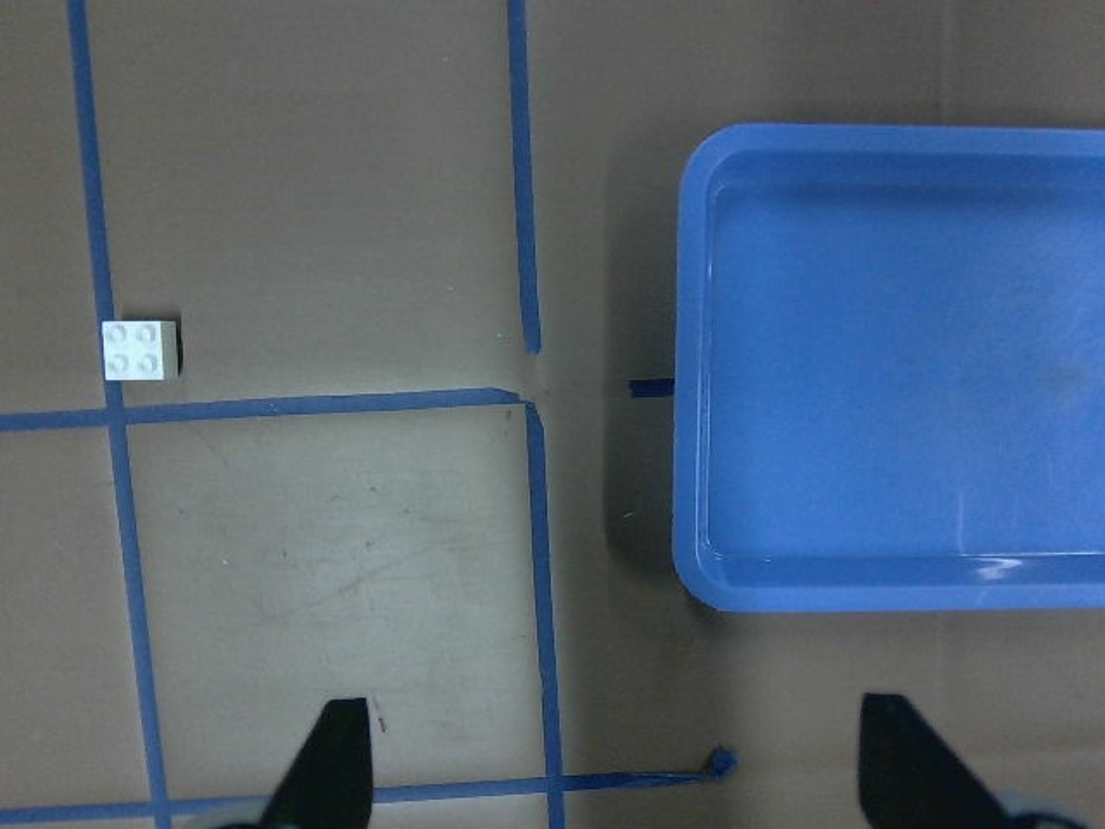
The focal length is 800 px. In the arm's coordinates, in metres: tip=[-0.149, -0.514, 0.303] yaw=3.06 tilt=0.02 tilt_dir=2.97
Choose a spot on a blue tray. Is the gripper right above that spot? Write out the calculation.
Blue tray: pixel (891, 358)
Where the gripper would land: (570, 458)
Error right in the picture ~ 0.188 m
Error up in the picture ~ 0.057 m
Picture right, in the arm's axes = (cos(yaw), sin(yaw)) = (cos(3.06), sin(3.06)) = (-0.997, 0.082)
Picture up, in the arm's axes = (-sin(yaw), cos(yaw)) = (-0.082, -0.997)
Move = error right * picture right + error up * picture up = 0.188 * (-0.997, 0.082) + 0.057 * (-0.082, -0.997) = (-0.192, -0.041) m
Target = tip + move = (-0.149, -0.514) + (-0.192, -0.041) = (-0.341, -0.555) m
Length of the move = sqrt((-0.192)**2 + (-0.041)**2) = 0.196 m
Lined up (within 0.02 m)? 0.196 >= 0.02, so no
